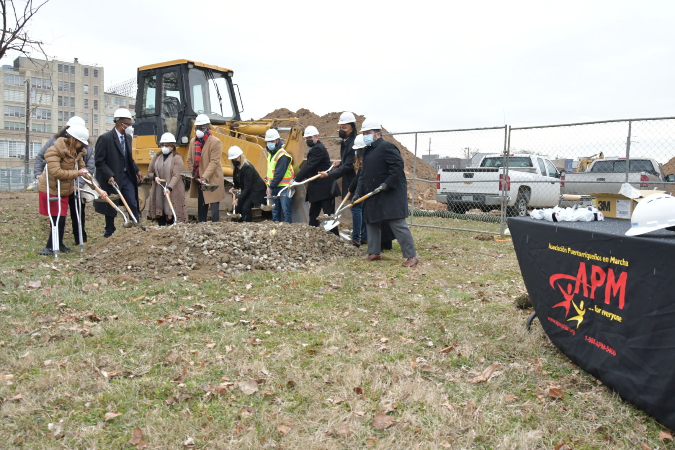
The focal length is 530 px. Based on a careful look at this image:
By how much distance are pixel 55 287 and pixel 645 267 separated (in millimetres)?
5642

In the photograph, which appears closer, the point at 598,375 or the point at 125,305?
the point at 598,375

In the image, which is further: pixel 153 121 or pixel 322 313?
pixel 153 121

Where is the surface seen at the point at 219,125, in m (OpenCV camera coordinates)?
(-2.53, -2.14, 11.29)

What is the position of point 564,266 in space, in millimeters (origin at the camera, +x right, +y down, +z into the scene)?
(1588, 290, 3693)

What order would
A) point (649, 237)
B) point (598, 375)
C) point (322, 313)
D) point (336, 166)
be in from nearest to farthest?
point (649, 237) → point (598, 375) → point (322, 313) → point (336, 166)

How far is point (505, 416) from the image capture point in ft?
10.5

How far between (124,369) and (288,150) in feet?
24.2

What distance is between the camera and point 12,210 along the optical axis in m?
12.9

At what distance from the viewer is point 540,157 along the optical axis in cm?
1529

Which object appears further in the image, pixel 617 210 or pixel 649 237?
pixel 617 210

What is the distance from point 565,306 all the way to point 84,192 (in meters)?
7.09

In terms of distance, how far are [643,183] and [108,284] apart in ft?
24.8

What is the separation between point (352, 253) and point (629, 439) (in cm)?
561

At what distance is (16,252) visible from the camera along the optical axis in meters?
7.87

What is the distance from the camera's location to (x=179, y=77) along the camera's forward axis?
35.1ft

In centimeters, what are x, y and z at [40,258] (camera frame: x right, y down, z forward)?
(-416, 47, 739)

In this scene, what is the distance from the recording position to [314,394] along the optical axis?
3.46 m

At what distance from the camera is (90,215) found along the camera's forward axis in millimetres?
12711

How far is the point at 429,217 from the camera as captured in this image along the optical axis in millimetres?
14375

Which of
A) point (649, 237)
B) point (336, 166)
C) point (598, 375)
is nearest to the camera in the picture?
point (649, 237)

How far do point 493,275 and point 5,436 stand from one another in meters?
5.77

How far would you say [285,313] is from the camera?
514 cm
